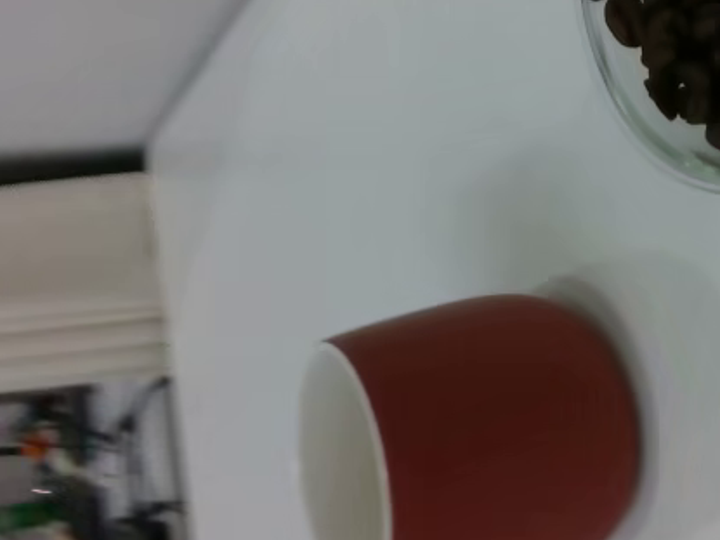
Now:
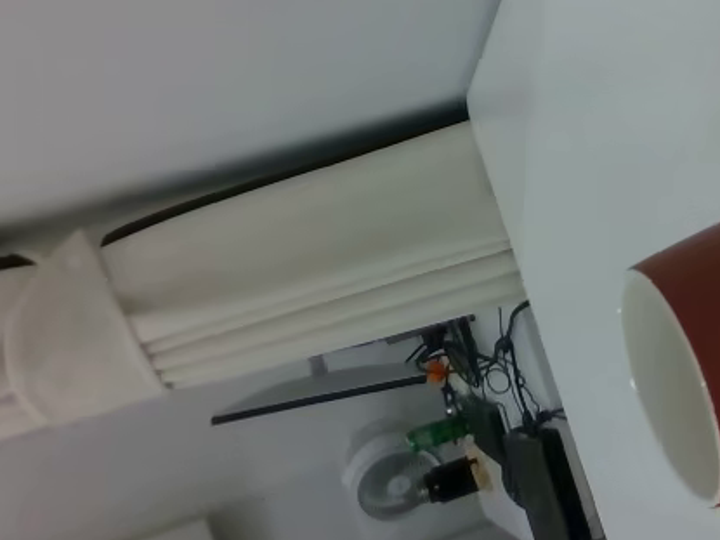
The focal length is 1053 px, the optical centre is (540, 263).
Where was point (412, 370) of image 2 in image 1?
[4, 439]
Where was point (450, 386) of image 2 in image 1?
[47, 463]
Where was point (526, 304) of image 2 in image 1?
[166, 381]
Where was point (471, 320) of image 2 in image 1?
[90, 391]
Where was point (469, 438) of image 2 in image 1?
[57, 525]
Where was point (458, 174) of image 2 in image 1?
[120, 225]
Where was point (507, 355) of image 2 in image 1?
[128, 434]
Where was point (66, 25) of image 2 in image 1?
out of view
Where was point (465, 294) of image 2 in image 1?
[91, 359]
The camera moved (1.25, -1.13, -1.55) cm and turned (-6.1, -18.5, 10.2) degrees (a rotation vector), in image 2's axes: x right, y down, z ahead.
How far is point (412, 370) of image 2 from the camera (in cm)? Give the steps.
Same point in image 1: (4, 439)
Lens distortion: small
Corrected for the turn = (4, 439) rotated by (6.1, 18.5, -10.2) degrees = (411, 367)
Disparity in y = 367 - 370 = -3 px, too small to triangulate
Depth ≈ 184.1 cm
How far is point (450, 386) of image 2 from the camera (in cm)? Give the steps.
Same point in image 1: (47, 463)
Lens distortion: small
Corrected for the turn = (47, 463) rotated by (6.1, 18.5, -10.2) degrees = (450, 384)
Disparity in y = 384 - 386 = -2 px, too small to triangulate
Depth ≈ 245.8 cm
